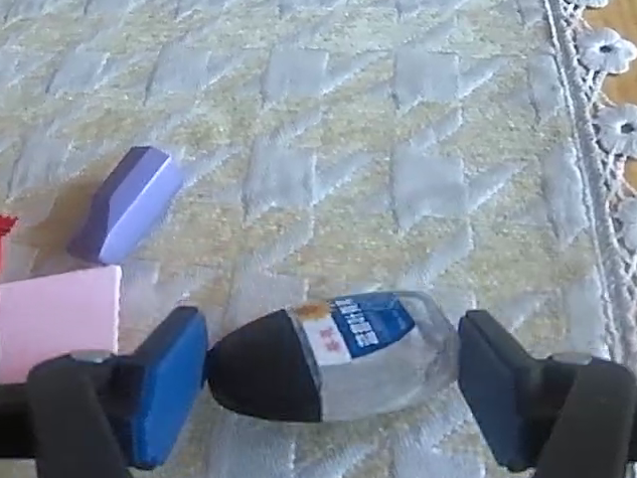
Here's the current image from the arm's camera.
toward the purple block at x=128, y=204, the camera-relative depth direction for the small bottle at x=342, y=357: farther
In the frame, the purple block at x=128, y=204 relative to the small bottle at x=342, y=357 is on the left.
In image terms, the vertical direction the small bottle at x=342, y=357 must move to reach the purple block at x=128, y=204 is up.
